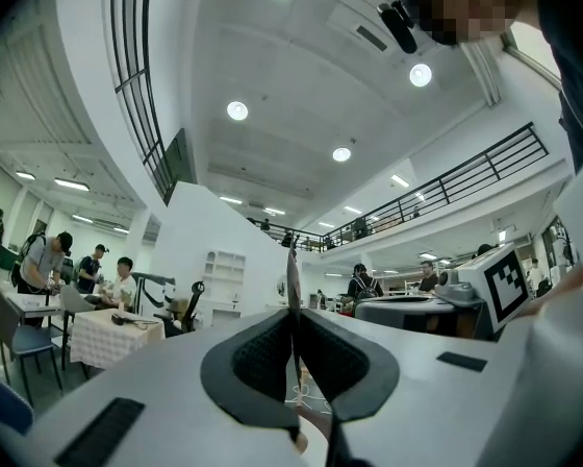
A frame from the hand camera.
* **direct distance pixel (155, 179)–pixel (411, 112) (cm):** 809
* **distance from camera to pixel (390, 250) (cm):** 487
* **pixel (370, 229) camera distance (cm):** 566
* **distance from pixel (370, 229) to pixel (390, 250) (cm):** 116
